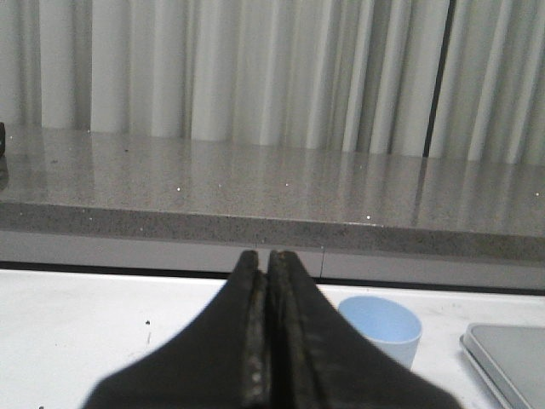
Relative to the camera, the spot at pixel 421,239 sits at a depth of 58.8 cm.
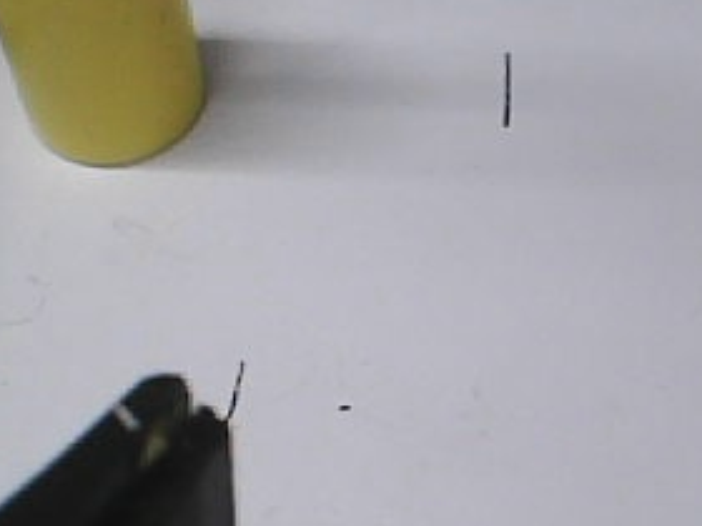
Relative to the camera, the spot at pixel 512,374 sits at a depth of 40.0 cm.
